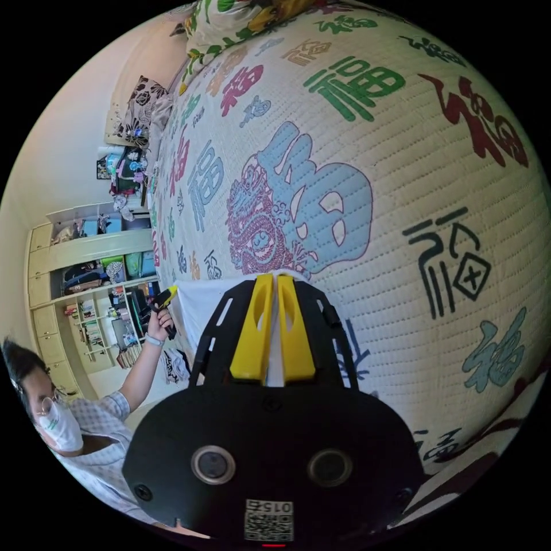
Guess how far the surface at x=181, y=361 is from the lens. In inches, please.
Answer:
roughly 33.8 inches
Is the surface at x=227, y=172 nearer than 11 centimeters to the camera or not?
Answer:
no
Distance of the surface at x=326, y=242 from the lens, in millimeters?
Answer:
roughly 142 millimeters
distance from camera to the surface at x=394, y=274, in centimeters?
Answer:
roughly 11.0 centimeters
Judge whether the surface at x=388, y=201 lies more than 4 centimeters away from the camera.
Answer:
yes
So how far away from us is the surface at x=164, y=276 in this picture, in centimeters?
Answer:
roughly 77.6 centimeters
